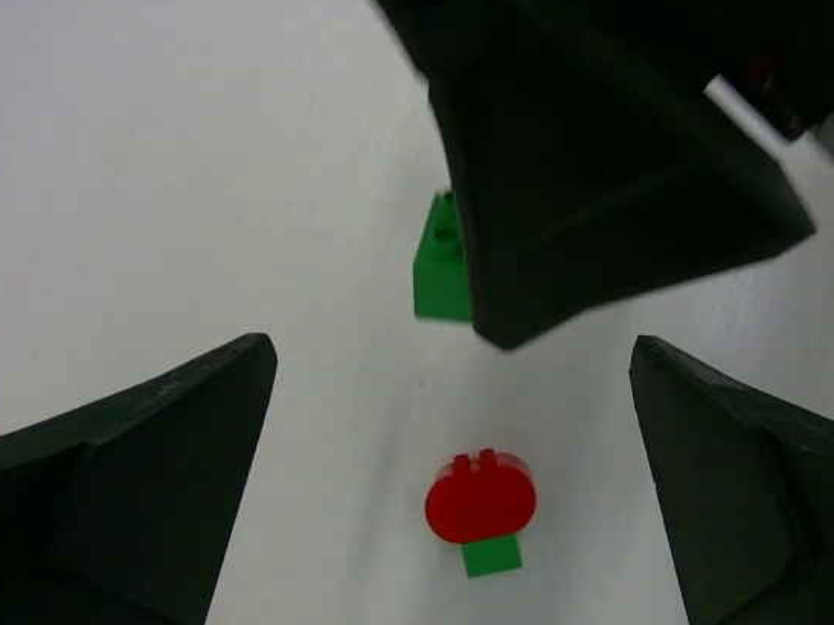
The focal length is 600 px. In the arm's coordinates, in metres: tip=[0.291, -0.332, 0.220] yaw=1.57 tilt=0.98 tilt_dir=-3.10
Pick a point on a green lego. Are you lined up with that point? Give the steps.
Green lego: pixel (442, 298)
Going straight down, the gripper lands at: (484, 343)
Offset right in the picture: about -0.002 m
Offset up in the picture: about 0.013 m
Picture right, in the arm's axes = (cos(yaw), sin(yaw)) = (cos(1.57), sin(1.57)) = (0.001, 1.000)
Picture up, in the arm's axes = (-sin(yaw), cos(yaw)) = (-1.000, 0.001)
Move = offset right * picture right + offset up * picture up = -0.002 * (0.001, 1.000) + 0.013 * (-1.000, 0.001) = (-0.013, -0.002) m
New position = tip + move = (0.291, -0.332) + (-0.013, -0.002) = (0.278, -0.334) m
Length of the move = sqrt((-0.013)^2 + (-0.002)^2) = 0.013 m
Lined up (within 0.02 m)? 0.013 < 0.02, so yes
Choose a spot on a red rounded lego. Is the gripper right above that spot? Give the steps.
Red rounded lego: pixel (484, 496)
Going straight down, the gripper lands at: (484, 343)
Offset right in the picture: about 0.000 m
Offset up in the picture: about -0.083 m
Picture right, in the arm's axes = (cos(yaw), sin(yaw)) = (cos(1.57), sin(1.57)) = (0.001, 1.000)
Picture up, in the arm's axes = (-sin(yaw), cos(yaw)) = (-1.000, 0.001)
Move = offset right * picture right + offset up * picture up = 0.000 * (0.001, 1.000) + (-0.083) * (-1.000, 0.001) = (0.083, 0.000) m
New position = tip + move = (0.291, -0.332) + (0.083, 0.000) = (0.374, -0.332) m
Length of the move = sqrt(0.083^2 + 0.000^2) = 0.083 m
Lined up (within 0.02 m)? 0.083 >= 0.02, so no
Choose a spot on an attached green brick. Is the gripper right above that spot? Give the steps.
Attached green brick: pixel (493, 555)
Going straight down, the gripper lands at: (484, 343)
Offset right in the picture: about 0.005 m
Offset up in the picture: about -0.116 m
Picture right, in the arm's axes = (cos(yaw), sin(yaw)) = (cos(1.57), sin(1.57)) = (0.001, 1.000)
Picture up, in the arm's axes = (-sin(yaw), cos(yaw)) = (-1.000, 0.001)
Move = offset right * picture right + offset up * picture up = 0.005 * (0.001, 1.000) + (-0.116) * (-1.000, 0.001) = (0.116, 0.005) m
New position = tip + move = (0.291, -0.332) + (0.116, 0.005) = (0.407, -0.327) m
Length of the move = sqrt(0.116^2 + 0.005^2) = 0.116 m
Lined up (within 0.02 m)? 0.116 >= 0.02, so no
